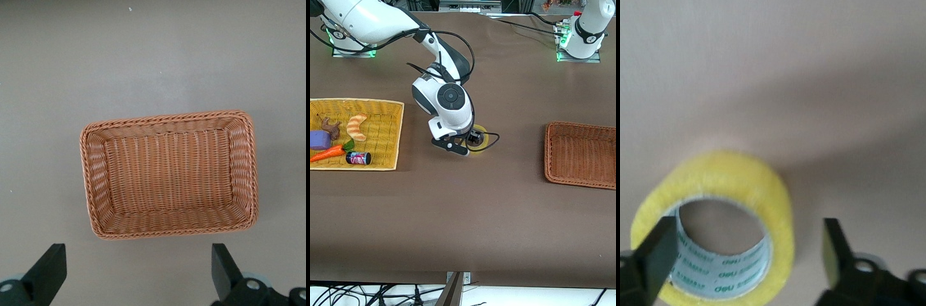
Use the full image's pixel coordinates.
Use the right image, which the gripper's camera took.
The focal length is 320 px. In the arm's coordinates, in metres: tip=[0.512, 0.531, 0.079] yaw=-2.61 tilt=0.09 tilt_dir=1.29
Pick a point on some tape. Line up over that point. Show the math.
Tape: pixel (746, 180)
Spot straight below the gripper: (756, 214)
Offset right in the picture ≈ -0.006 m
Offset up in the picture ≈ 0.017 m
Picture right, in the arm's axes = (cos(yaw), sin(yaw)) = (cos(-2.61), sin(-2.61)) = (-0.862, -0.507)
Picture up, in the arm's axes = (-sin(yaw), cos(yaw)) = (0.507, -0.862)
Move = offset right × picture right + offset up × picture up = -0.006 × (-0.862, -0.507) + 0.017 × (0.507, -0.862) = (0.014, -0.012) m
Goal = tip + move = (0.512, 0.531) + (0.014, -0.012) = (0.526, 0.519) m
Distance to move = √(0.014² + (-0.012)²) = 0.018 m
Lined up already (within 0.02 m)? 0.018 < 0.02, so yes
